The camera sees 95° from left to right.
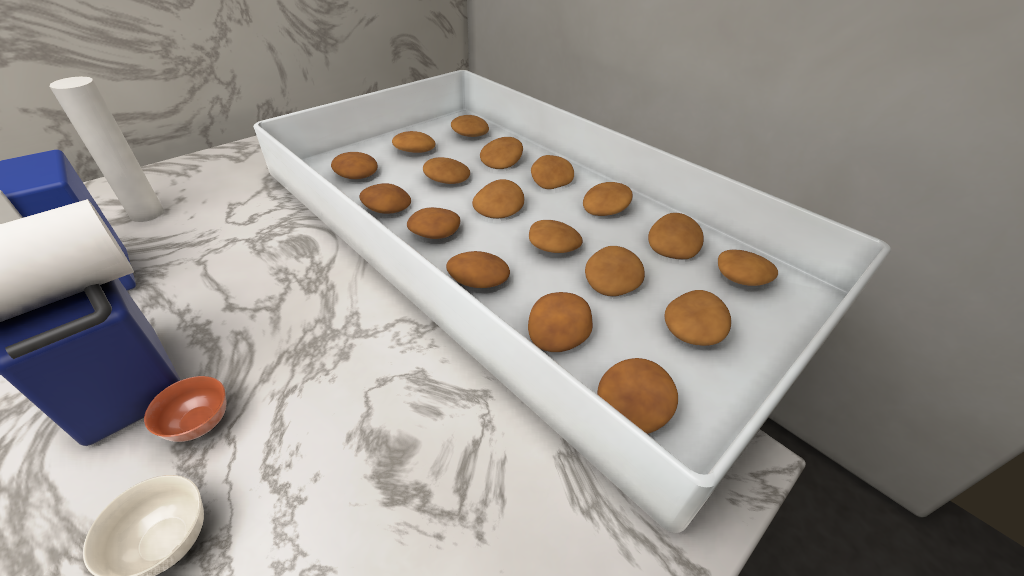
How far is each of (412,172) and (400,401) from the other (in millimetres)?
679

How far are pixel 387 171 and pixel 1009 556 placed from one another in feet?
6.488

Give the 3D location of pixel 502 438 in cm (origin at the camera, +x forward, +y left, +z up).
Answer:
(65.9, 1.3, -21.1)

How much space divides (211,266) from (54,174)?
0.854 feet

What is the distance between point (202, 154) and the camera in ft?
4.082

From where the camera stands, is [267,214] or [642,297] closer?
[642,297]

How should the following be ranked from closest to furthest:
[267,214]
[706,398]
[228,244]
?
[706,398], [228,244], [267,214]

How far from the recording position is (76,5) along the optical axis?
1.063 metres

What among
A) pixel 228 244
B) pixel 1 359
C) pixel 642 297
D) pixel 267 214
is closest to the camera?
pixel 1 359

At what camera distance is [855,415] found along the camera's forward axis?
1.351 meters

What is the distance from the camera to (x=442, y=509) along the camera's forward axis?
0.584 meters

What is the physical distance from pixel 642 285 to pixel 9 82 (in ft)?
4.779

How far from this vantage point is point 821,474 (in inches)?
57.09

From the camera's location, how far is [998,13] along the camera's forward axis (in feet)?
2.697

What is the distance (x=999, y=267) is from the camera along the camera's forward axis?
973 millimetres

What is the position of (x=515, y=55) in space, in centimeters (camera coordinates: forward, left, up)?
(168.2, -1.3, 83.3)

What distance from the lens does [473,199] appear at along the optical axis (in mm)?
1069

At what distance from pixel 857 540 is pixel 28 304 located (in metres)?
1.835

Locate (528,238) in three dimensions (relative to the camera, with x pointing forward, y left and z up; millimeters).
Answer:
(996, -35, 105)

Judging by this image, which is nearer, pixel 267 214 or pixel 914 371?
pixel 267 214

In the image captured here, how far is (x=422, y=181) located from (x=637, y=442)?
0.846m

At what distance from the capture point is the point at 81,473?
603 mm

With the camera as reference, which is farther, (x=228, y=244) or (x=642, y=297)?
(x=228, y=244)
